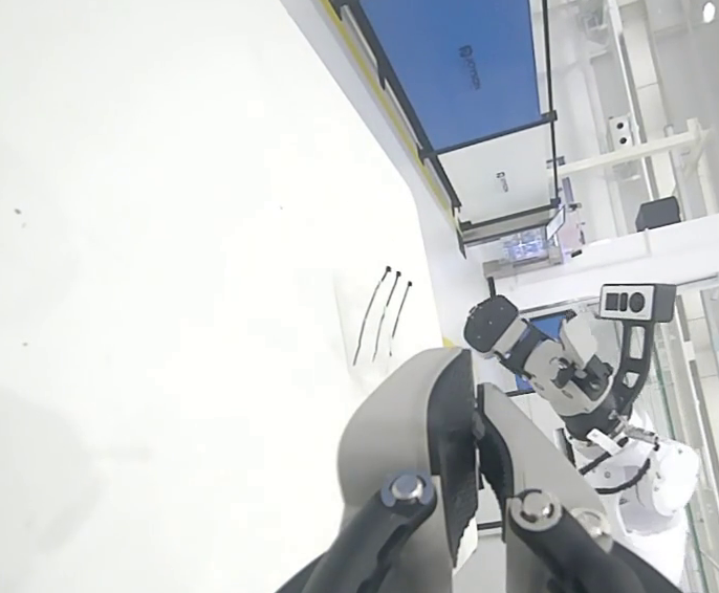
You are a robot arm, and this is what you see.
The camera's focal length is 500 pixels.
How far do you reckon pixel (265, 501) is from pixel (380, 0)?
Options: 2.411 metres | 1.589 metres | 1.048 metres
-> 2.411 metres
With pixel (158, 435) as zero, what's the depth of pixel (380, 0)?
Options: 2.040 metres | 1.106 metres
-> 2.040 metres
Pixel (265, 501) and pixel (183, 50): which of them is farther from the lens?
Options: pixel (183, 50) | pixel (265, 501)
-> pixel (183, 50)
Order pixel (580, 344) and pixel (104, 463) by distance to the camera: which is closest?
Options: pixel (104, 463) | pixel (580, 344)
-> pixel (104, 463)
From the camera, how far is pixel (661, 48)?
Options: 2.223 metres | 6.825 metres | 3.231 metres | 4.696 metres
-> 4.696 metres
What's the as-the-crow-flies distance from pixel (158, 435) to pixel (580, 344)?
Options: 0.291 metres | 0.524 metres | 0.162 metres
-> 0.291 metres
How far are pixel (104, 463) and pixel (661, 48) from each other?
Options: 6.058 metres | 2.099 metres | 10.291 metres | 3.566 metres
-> 6.058 metres
